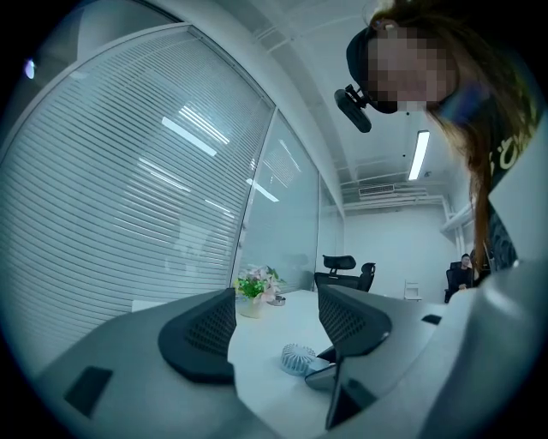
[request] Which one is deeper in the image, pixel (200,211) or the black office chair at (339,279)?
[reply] the black office chair at (339,279)
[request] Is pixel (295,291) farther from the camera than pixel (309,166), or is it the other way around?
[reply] pixel (309,166)
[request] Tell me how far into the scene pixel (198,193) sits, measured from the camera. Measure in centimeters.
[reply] 47.5 centimeters
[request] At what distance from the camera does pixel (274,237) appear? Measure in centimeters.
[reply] 84.3 centimeters
